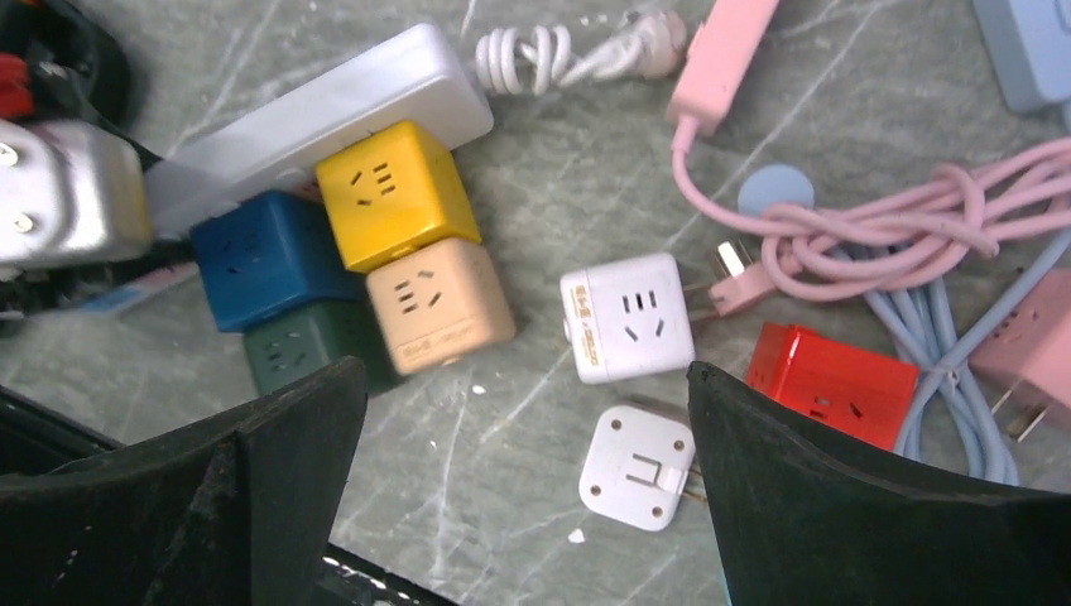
Input: Starting above the white power strip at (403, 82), does the gripper need to move right in the image to reach the white adapter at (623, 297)?
Output: yes
Input: If you listed the objects in the order a Hebrew reader scans a line, which comes last, the yellow plug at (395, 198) or the white adapter?
Output: the yellow plug
Input: If a level laser beam moves downward across the image from its top, which of the yellow plug or the white power strip does it cross first?
Output: the white power strip
Input: If you convert top-origin pixel y to y-up coordinates using y' = height - y, which has the larger y', the white power strip or the blue plug cube at (269, 259)?
Output: the white power strip
